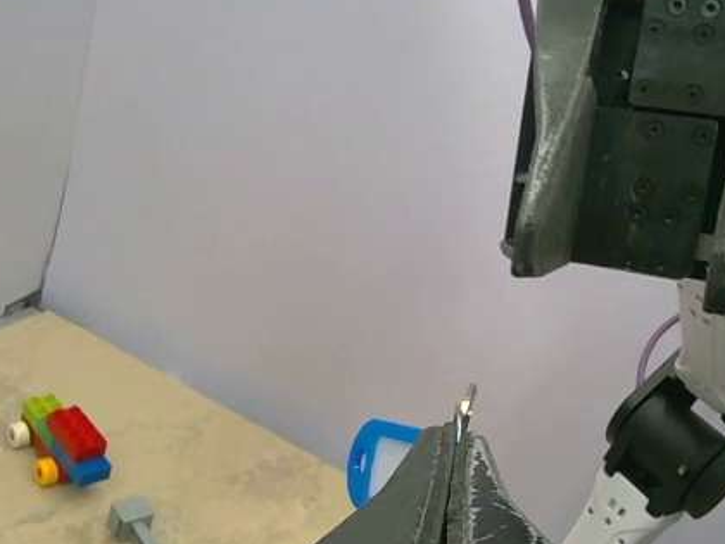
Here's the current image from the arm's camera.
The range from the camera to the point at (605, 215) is 8.8 inches.
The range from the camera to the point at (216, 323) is 40.7 inches.
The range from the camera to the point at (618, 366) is 32.2 inches.
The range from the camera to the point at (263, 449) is 38.4 inches.
